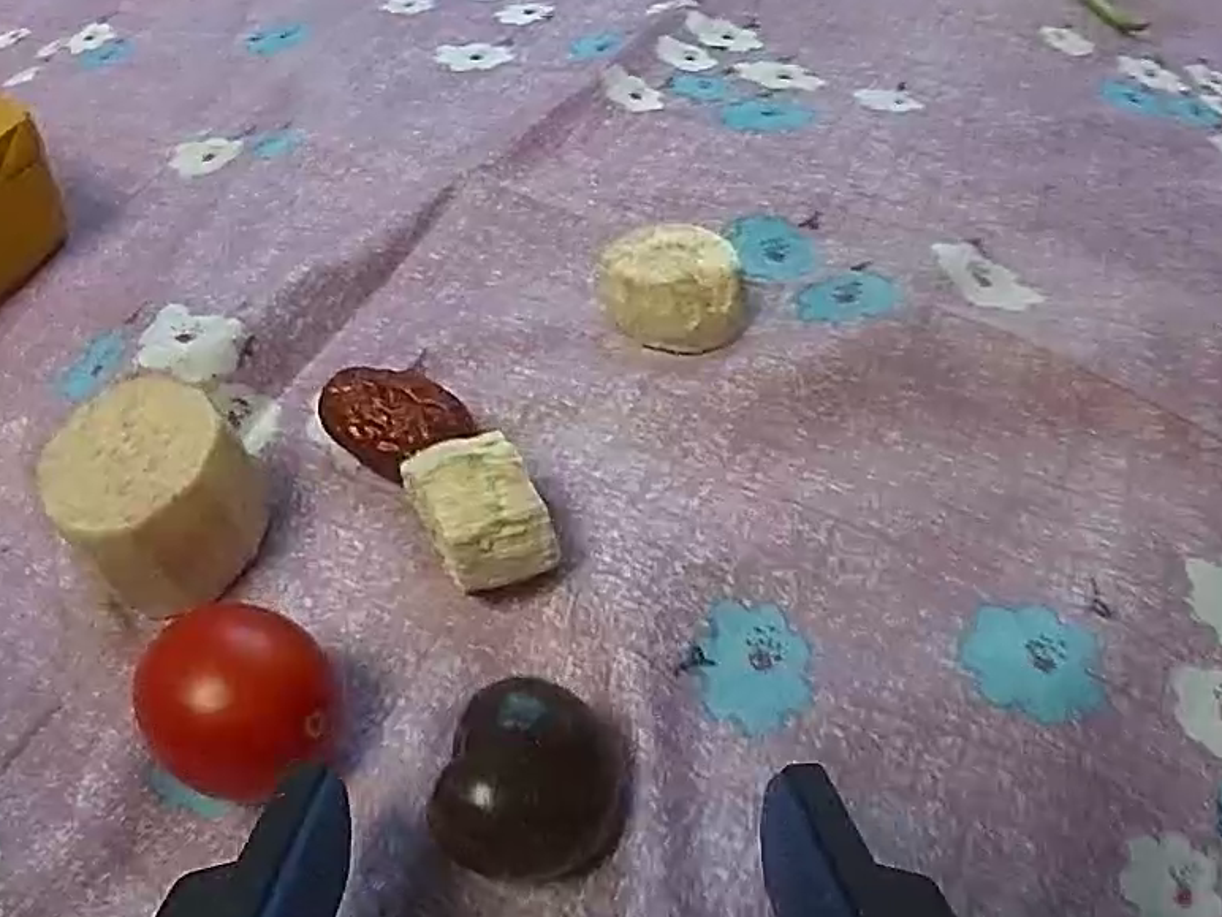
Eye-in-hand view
To push the red date toward the pale disc, should I put my hand on the left or right side of the red date, as seen from the camera?
Options: left | right
left
Counting sideways only, which of the red tomato @ (x=233, y=696) or the dark plum sits farther from the right side of the frame?
Options: the red tomato | the dark plum
the red tomato
If a gripper meant to grasp the rightmost of the red date or the pale disc in the image slipped onto the other one, which did it end up grasping?
Options: the pale disc | the red date
the red date
If you removed whichever of the red tomato @ (x=233, y=696) or the dark plum is further left in the image, which would remain?
Options: the dark plum | the red tomato
the dark plum
If the two objects were slid sideways until they lined up along the camera's line of sight, which would block the other from view, the red tomato @ (x=233, y=696) or the pale disc?
Options: the red tomato | the pale disc
the red tomato
